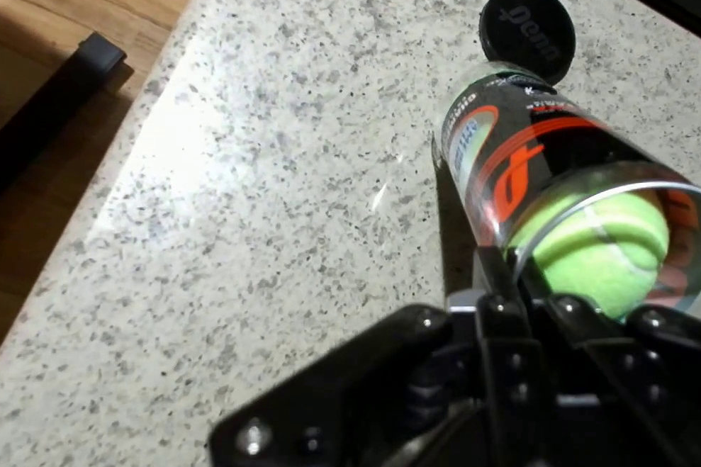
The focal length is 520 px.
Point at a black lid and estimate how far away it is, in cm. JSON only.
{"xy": [527, 35], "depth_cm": 37.9}
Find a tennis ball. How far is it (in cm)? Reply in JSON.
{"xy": [609, 264], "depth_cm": 16.4}
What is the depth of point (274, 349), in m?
0.303
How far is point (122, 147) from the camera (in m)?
0.294
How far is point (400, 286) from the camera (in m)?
0.332
